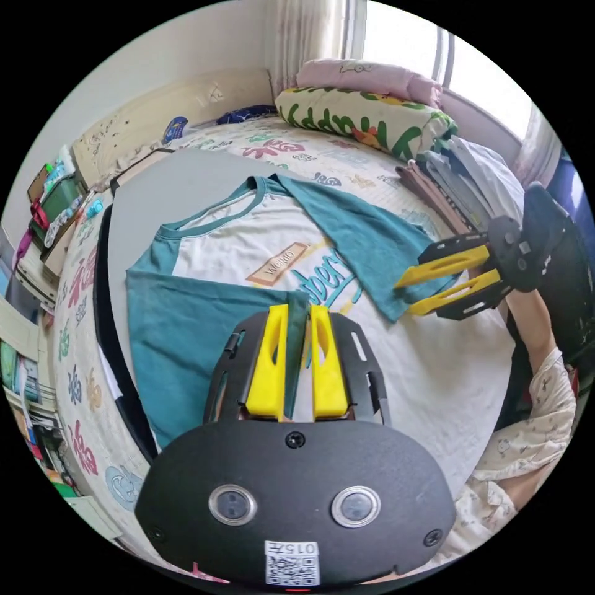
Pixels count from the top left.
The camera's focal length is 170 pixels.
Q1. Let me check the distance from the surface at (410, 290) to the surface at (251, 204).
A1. 53.7 centimeters

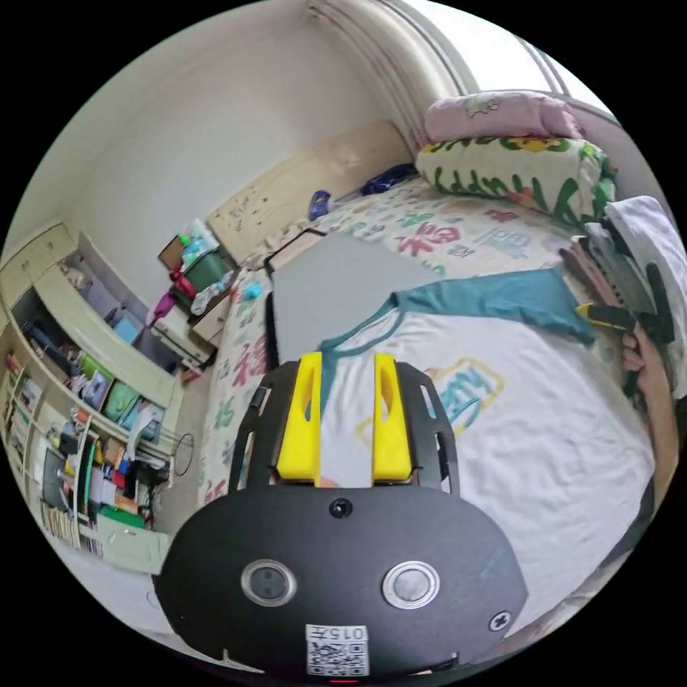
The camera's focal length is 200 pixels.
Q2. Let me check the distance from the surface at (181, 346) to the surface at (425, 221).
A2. 408.0 centimeters

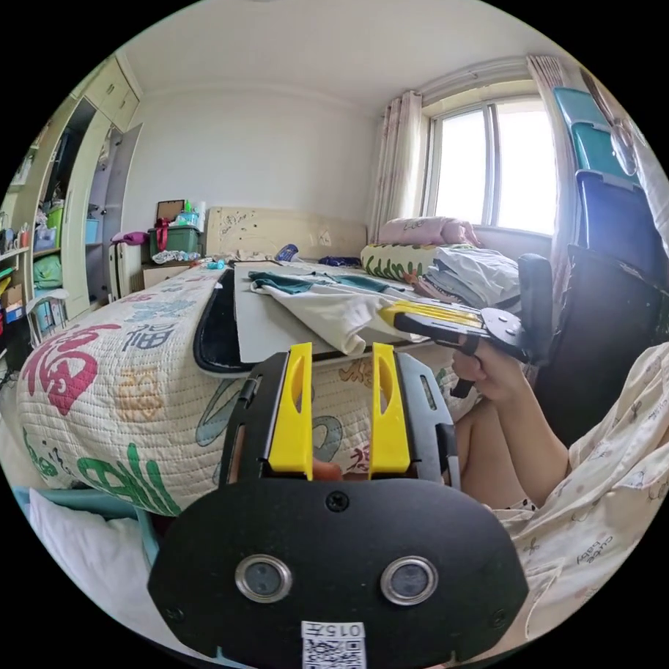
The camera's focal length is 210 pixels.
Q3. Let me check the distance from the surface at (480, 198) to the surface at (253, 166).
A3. 439.4 centimeters

